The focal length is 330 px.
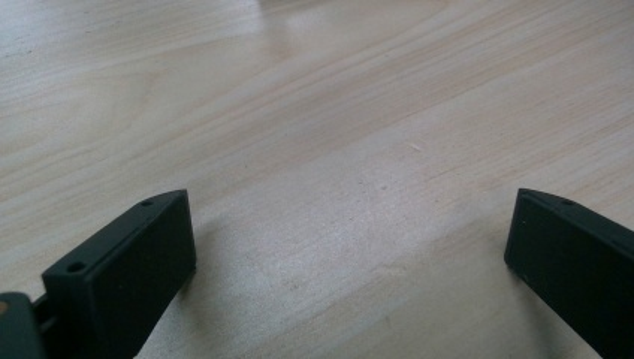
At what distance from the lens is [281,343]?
0.376 feet

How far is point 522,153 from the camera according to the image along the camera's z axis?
0.486 feet

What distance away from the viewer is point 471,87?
0.537ft

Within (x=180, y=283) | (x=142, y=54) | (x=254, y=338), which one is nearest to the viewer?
(x=180, y=283)

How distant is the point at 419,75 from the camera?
6.58 inches

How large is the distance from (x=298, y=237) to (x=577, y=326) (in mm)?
90

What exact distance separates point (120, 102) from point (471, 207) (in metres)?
0.174

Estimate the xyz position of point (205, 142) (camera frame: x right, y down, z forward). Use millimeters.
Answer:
(-52, -17, 152)

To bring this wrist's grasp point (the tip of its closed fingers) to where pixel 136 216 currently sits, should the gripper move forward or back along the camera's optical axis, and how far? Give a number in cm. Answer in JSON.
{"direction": "back", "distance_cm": 3.7}

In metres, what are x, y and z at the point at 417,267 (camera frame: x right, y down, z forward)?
(0.039, 0.034, 0.126)

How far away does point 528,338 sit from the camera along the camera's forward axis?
0.376ft

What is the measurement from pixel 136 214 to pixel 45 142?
0.116 metres

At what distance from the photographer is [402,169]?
14.5 centimetres

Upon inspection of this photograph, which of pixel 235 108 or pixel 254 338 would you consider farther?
pixel 235 108

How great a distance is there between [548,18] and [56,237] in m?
0.271

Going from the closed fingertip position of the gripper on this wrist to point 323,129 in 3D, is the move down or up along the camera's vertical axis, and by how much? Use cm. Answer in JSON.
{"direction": "up", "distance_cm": 3.1}

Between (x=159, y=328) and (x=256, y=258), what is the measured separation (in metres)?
0.042

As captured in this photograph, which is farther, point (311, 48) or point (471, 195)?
point (311, 48)

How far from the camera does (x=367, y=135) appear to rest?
0.153m

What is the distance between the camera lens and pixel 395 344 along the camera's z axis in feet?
0.375

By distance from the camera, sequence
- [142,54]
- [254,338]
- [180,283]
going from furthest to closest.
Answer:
[142,54] → [254,338] → [180,283]

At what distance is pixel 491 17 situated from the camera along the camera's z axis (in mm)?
185

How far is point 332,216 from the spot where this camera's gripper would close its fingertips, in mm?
24

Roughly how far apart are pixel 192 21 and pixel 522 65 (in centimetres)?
18.3

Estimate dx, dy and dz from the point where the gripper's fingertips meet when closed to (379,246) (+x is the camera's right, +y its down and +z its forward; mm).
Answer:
(15, 19, 16)

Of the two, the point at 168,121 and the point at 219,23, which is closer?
the point at 168,121

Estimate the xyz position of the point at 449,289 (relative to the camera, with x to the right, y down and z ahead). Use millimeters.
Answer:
(50, 42, 122)
